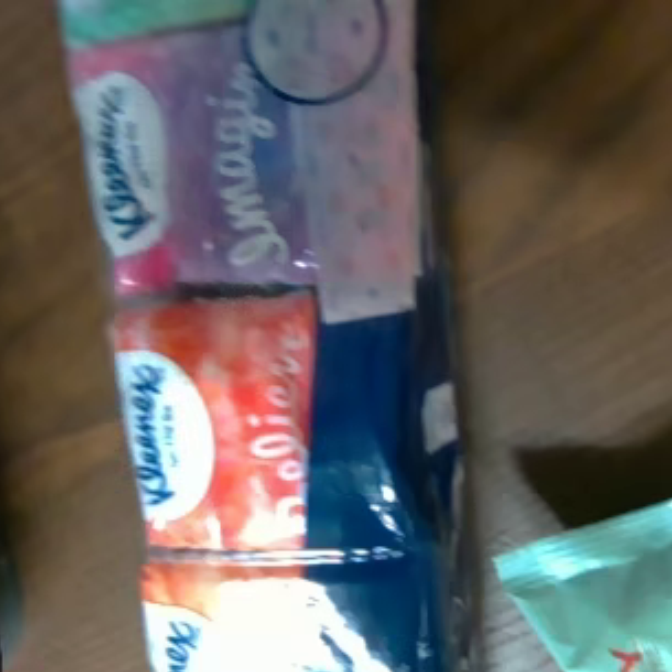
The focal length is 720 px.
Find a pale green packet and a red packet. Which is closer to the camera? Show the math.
Pale green packet: pixel (653, 593), depth ≈ 16.4 cm
Red packet: pixel (212, 353), depth ≈ 14.3 cm
Comparison: 14.3 < 16.4
Closer: red packet
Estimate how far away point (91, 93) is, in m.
0.145
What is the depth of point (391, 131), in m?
0.135
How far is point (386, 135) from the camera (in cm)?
13.5
